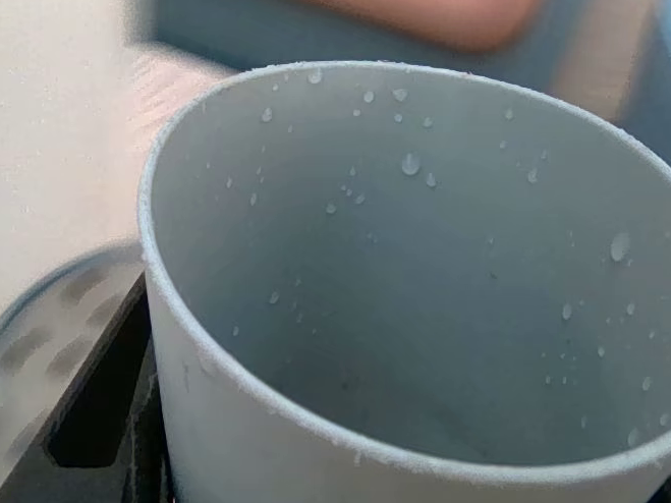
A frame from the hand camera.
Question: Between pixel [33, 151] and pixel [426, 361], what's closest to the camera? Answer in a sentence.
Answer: Of pixel [33, 151] and pixel [426, 361], the one in front from the camera's view is pixel [426, 361].

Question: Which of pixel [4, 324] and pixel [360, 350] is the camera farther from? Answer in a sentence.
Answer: When pixel [4, 324] and pixel [360, 350] are compared by camera distance, the farther is pixel [4, 324].

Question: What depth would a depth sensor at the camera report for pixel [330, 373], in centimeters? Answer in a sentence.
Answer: Pixel [330, 373] lies at roughly 13.1 centimetres from the camera.

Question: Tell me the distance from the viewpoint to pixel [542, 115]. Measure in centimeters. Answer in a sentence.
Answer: The depth of pixel [542, 115] is 9.8 centimetres.

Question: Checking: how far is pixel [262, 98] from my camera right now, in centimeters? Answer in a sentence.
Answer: Pixel [262, 98] is at a depth of 9.6 centimetres.

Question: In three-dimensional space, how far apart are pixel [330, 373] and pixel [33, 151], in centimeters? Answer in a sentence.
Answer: Between pixel [330, 373] and pixel [33, 151], the distance is 11.8 centimetres.

